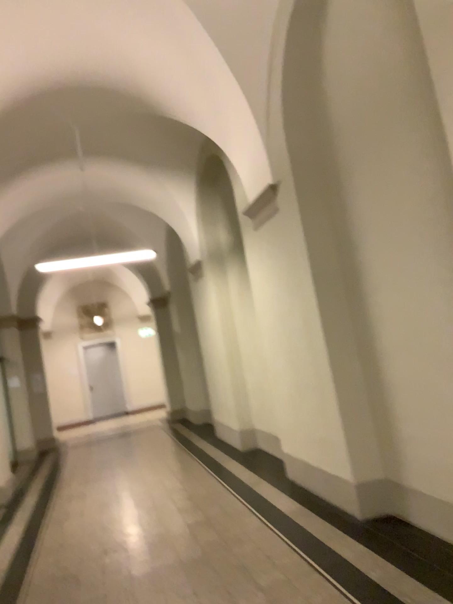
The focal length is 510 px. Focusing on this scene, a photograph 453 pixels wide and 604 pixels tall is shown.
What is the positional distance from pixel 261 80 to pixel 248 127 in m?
0.48

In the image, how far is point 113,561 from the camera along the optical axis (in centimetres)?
432

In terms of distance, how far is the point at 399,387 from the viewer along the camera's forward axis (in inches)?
153

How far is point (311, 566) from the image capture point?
357cm

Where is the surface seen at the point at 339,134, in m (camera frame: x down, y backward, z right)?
(-1.33, -4.19, 0.95)

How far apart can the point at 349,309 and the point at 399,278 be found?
2.43ft

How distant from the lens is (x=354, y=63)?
380 cm

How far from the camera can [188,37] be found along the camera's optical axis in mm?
4574

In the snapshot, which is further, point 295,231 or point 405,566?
point 295,231

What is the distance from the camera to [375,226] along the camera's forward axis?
3863 millimetres

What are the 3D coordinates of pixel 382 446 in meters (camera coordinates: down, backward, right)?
(1.26, -4.25, 1.32)

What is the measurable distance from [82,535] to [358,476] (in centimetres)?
275

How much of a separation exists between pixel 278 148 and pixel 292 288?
133 centimetres

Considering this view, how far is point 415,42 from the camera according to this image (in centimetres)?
317

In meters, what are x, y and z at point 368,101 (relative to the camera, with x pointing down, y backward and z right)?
(-1.41, -3.69, 1.04)

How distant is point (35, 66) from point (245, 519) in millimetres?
4723

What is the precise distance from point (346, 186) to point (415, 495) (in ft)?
8.20

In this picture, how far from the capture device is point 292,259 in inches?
191

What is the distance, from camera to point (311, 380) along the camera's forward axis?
15.9 feet

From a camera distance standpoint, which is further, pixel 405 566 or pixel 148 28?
pixel 148 28
